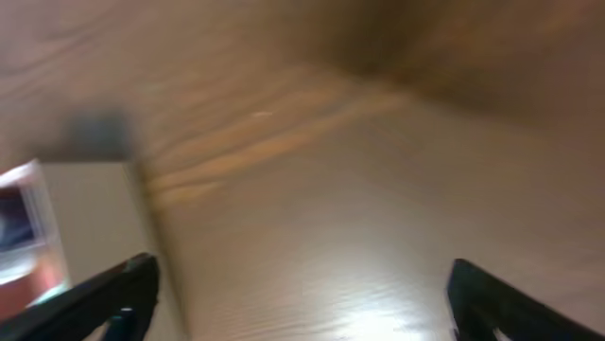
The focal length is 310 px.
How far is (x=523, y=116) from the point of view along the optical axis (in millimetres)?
203

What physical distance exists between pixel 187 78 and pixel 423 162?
0.724 feet

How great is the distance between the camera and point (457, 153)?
216 millimetres

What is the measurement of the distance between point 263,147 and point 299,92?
55mm

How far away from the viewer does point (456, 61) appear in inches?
8.45

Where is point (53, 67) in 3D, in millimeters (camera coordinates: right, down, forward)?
(-278, -114, 343)

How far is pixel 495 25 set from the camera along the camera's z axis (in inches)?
8.11

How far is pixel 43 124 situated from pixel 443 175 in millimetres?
424

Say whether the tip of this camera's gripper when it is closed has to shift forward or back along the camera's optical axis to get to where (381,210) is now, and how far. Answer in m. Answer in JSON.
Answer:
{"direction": "forward", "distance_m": 0.140}

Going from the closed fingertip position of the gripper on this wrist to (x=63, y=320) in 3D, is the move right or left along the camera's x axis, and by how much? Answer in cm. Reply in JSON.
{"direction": "left", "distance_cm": 4.6}

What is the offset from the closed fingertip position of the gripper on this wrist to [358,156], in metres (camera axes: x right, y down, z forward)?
(0.046, -0.044, 0.144)

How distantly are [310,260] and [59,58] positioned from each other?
1.159 ft

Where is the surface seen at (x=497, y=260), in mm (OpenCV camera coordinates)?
(137, 64, 210)

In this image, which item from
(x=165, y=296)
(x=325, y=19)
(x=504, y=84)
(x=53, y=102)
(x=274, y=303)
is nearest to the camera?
(x=504, y=84)

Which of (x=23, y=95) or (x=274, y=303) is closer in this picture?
(x=274, y=303)

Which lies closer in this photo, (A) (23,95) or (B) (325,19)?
(B) (325,19)

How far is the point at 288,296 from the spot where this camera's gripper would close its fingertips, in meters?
0.182

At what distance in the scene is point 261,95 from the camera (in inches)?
10.36

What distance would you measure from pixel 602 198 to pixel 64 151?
18.92 inches

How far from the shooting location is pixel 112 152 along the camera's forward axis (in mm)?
319

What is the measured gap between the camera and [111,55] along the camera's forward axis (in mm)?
316

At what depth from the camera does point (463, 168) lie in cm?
21.5

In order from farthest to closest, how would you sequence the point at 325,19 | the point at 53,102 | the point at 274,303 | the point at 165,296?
the point at 53,102
the point at 165,296
the point at 274,303
the point at 325,19

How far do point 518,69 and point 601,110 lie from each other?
5.3cm

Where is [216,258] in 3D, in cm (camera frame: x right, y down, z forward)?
(-7.7, 8.2, 28.3)

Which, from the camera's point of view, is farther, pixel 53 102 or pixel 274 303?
pixel 53 102

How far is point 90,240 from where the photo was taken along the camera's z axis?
24.1 cm
